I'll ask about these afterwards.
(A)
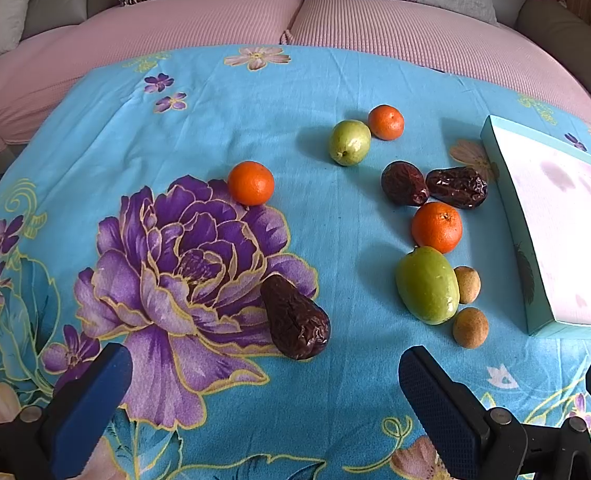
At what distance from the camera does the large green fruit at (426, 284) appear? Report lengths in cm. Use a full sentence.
The range from the camera to the large green fruit at (426, 284) is 18.2 centimeters.
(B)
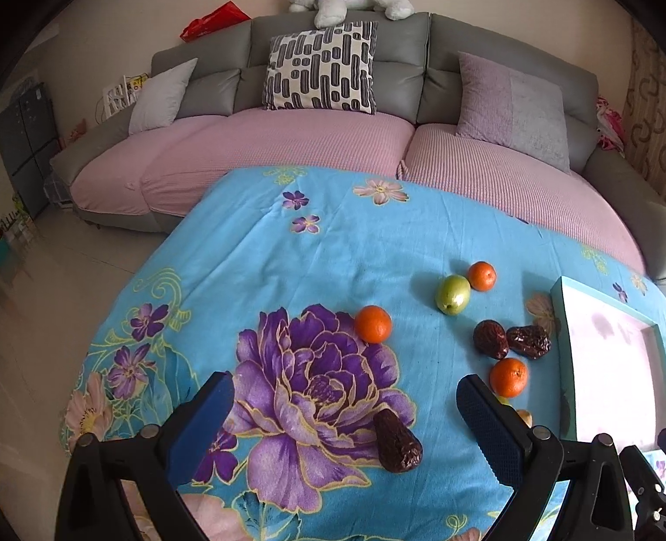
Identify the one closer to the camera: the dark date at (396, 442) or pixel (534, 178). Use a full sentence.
Weighing the dark date at (396, 442) against pixel (534, 178) for camera distance, the nearer is the dark date at (396, 442).
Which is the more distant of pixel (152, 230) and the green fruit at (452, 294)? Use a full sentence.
Given pixel (152, 230) and the green fruit at (452, 294), the farther one from the lens is pixel (152, 230).
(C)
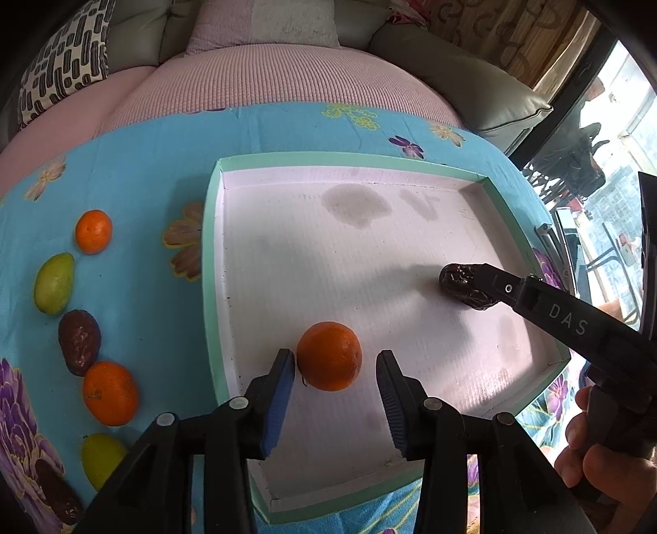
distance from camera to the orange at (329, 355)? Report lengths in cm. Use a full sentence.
Along the camera's viewing axis, the orange at (329, 355) is 11.2 centimeters out.
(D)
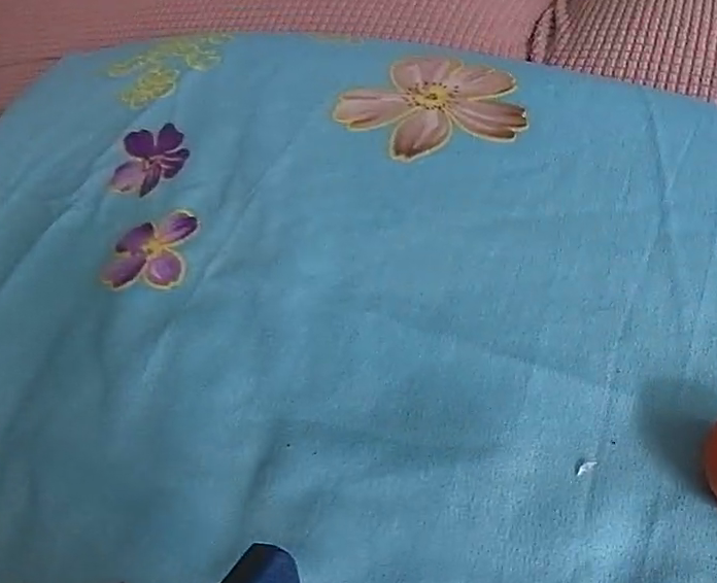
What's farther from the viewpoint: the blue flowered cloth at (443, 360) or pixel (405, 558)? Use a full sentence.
When the blue flowered cloth at (443, 360) and pixel (405, 558) are compared by camera distance, the farther is the blue flowered cloth at (443, 360).
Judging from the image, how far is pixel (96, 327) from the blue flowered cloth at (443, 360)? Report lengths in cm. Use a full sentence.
Measured point to point, pixel (96, 327) and the blue flowered cloth at (443, 360) are 13.4 centimeters apart.
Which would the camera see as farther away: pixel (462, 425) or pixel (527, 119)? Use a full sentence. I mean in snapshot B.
Of the two, pixel (462, 425) and pixel (527, 119), the farther is pixel (527, 119).
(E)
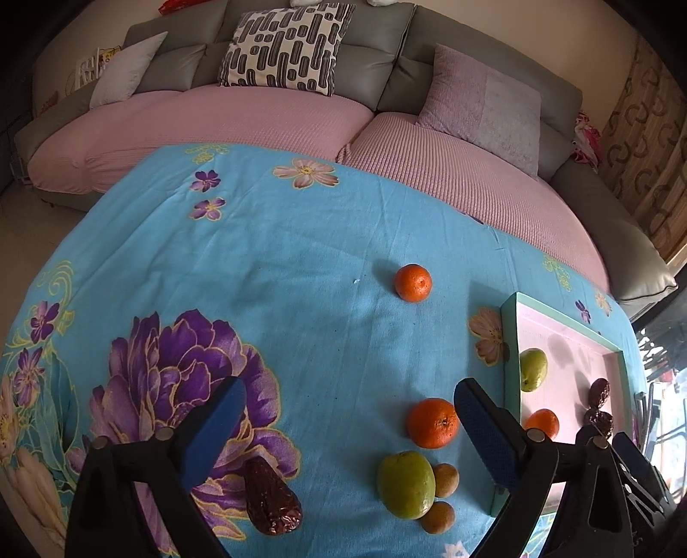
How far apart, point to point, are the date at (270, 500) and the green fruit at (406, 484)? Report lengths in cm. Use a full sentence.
Taking depth into account, the date at (270, 500) and the green fruit at (406, 484) are 8.2 centimeters apart.
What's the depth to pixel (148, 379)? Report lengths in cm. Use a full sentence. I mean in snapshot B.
Relative to the camera, pixel (148, 379) sits at a depth of 20.4 centimeters.
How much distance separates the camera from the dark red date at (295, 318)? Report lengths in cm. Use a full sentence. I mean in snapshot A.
Seen from the camera, the dark red date at (295, 318) lies at a depth of 16.9 centimeters.
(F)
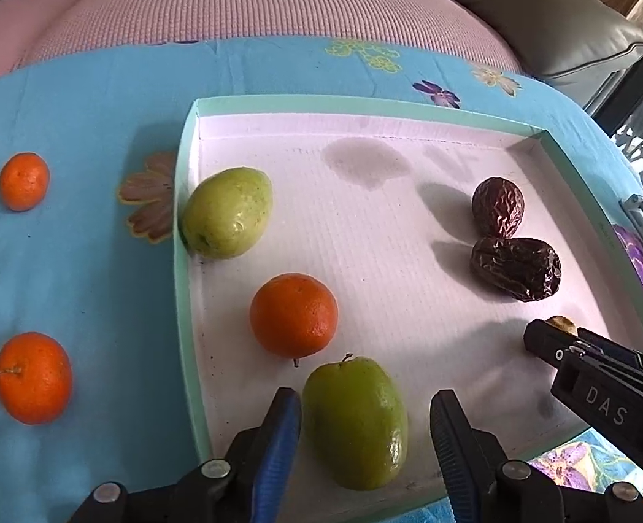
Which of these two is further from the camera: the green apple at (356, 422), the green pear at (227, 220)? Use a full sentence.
Measured from the camera, the farther of the green apple at (356, 422) and the green pear at (227, 220) is the green pear.
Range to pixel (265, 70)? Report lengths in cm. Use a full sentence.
Pixel (265, 70) appears at a camera distance of 28.4 centimeters.
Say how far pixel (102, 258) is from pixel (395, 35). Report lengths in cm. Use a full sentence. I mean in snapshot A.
distance from pixel (102, 258) to pixel (395, 35) is roughly 55.1 centimeters
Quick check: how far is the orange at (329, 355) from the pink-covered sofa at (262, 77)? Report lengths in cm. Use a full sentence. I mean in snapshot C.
The distance of the orange at (329, 355) from the pink-covered sofa at (262, 77) is about 41.6 centimeters.
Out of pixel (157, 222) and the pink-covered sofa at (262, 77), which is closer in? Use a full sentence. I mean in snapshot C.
Of pixel (157, 222) and the pink-covered sofa at (262, 77), the one in front from the camera's view is pixel (157, 222).
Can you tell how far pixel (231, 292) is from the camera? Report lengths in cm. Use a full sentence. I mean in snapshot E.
The distance from the camera to pixel (231, 292) is 20.8 centimeters.
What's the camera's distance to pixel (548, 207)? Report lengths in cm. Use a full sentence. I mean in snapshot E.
Pixel (548, 207) appears at a camera distance of 47.6 centimeters.
